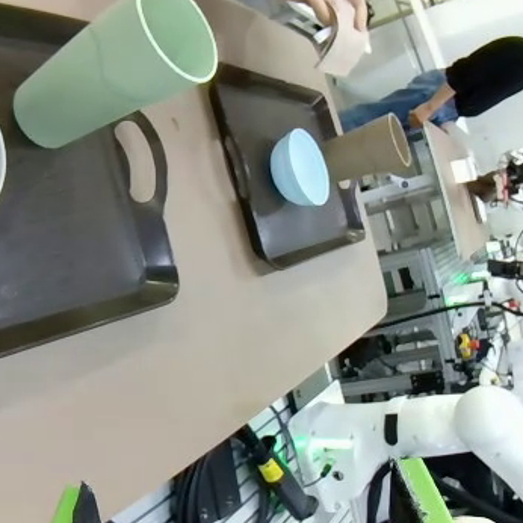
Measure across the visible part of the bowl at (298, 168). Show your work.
Physical size ≈ 11.3 cm
Opposite edges: (287, 135), (310, 205)
Size in pixels = √((310 - 287)² + (205 - 135)²) = 74 px
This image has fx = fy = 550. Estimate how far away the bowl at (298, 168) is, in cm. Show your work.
Depth = focal length × physical size / size in pixels = 550 × 11.3 / 74 = 84.0 cm
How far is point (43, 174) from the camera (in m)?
0.481
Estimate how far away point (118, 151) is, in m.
0.571
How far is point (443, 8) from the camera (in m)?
4.175
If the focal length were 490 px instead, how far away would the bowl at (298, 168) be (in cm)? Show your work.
Depth = focal length × physical size / size in pixels = 490 × 11.3 / 74 = 74.8 cm
